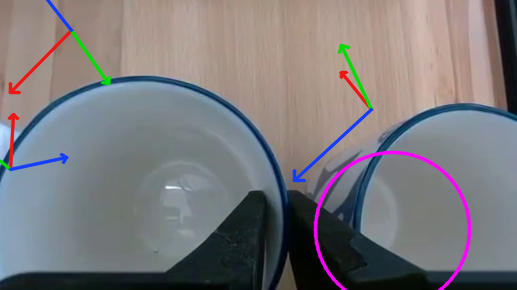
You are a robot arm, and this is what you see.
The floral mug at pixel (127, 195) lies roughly 7cm from the fingertips.
